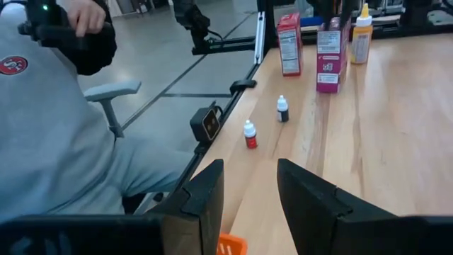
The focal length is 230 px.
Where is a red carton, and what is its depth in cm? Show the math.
Location: (288, 27)
Endpoints: (287, 15), (292, 75)
Apparent size = sqrt((292 - 287)**2 + (75 - 15)**2) = 60 px
Real size ~ 12.8 cm
Depth = focal length * real size / apparent size = 230 * 12.8 / 60 = 49.1 cm
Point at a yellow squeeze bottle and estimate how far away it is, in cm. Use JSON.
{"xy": [362, 31], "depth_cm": 46.9}
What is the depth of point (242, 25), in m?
3.937
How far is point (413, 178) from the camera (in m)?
0.269
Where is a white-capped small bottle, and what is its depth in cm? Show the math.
Location: (282, 103)
Endpoints: (282, 95), (282, 122)
Apparent size = 122 - 95 = 27 px
Real size ~ 4.7 cm
Depth = focal length * real size / apparent size = 230 * 4.7 / 27 = 40.0 cm
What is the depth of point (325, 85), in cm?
44.0
